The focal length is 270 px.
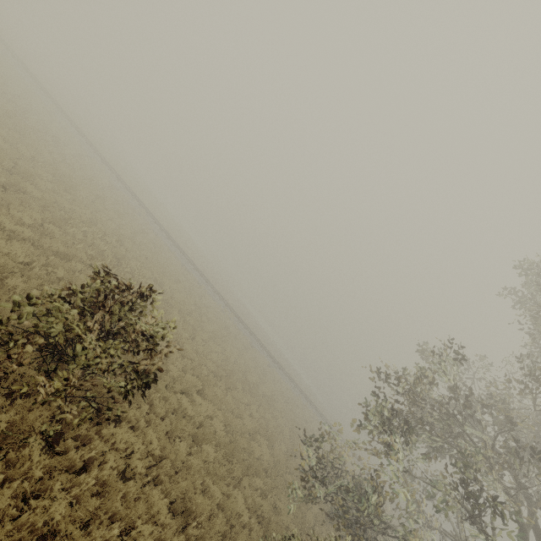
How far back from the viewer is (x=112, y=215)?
58.2 feet

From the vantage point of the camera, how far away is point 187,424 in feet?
29.2

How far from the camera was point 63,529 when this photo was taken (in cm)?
409

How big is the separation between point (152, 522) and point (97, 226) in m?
13.6

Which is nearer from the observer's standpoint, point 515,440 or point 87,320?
point 87,320

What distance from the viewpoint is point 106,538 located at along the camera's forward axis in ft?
15.8

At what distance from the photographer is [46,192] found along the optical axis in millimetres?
11570

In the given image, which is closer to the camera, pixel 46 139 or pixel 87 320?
pixel 87 320

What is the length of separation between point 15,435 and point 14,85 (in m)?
26.9

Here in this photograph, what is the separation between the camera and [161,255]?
21.5 m

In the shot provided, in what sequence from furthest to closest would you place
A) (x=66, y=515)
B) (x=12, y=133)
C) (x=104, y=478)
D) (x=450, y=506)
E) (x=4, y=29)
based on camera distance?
(x=4, y=29)
(x=12, y=133)
(x=450, y=506)
(x=104, y=478)
(x=66, y=515)

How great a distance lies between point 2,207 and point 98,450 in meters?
8.17

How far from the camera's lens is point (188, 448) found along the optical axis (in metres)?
8.37

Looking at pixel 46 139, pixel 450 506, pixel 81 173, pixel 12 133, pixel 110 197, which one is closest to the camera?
pixel 450 506

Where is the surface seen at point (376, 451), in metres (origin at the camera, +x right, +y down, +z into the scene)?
(3.38, 5.78, 8.62)

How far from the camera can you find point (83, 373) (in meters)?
7.25

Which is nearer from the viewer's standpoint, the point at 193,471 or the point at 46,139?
the point at 193,471

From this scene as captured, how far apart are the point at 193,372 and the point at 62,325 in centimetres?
865

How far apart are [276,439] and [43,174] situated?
59.4ft

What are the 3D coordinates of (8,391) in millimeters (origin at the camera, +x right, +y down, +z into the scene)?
(-5085, 2358, 5258)

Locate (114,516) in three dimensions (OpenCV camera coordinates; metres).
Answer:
(-2.99, 4.71, 5.19)
